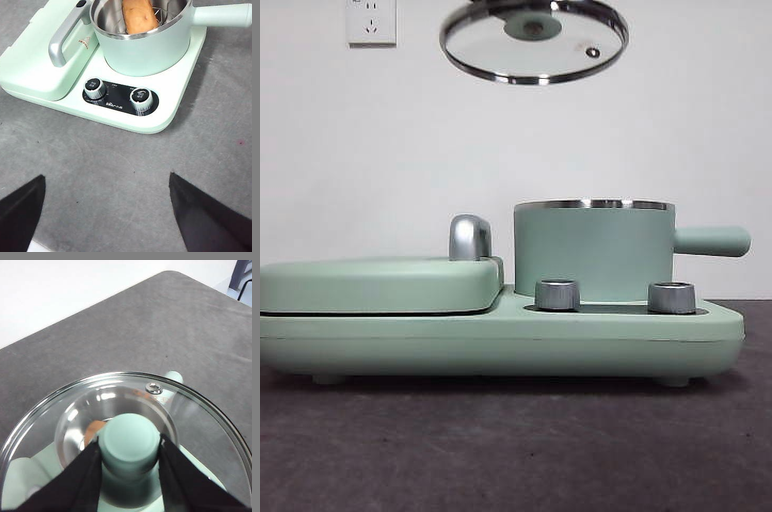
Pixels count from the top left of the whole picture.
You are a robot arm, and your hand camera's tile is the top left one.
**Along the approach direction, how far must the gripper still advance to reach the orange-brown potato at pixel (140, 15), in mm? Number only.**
289

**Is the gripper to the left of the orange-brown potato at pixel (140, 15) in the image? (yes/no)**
yes

